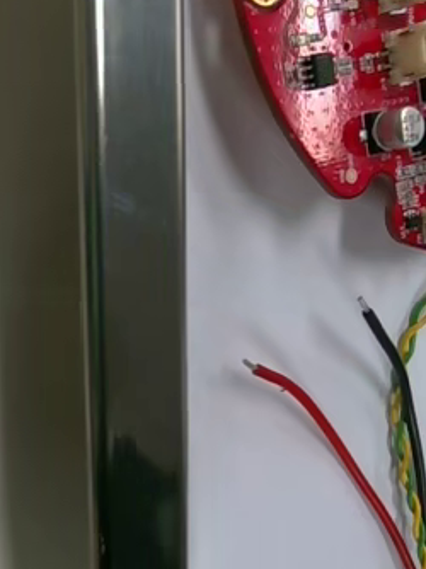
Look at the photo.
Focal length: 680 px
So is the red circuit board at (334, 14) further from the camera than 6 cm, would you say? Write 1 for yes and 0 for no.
1
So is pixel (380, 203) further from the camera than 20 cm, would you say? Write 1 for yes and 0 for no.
0
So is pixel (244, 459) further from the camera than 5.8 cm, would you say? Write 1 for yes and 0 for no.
1
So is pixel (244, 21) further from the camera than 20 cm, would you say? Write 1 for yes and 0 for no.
0
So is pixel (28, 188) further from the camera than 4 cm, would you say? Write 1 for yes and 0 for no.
1
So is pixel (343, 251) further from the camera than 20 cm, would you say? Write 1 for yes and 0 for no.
0
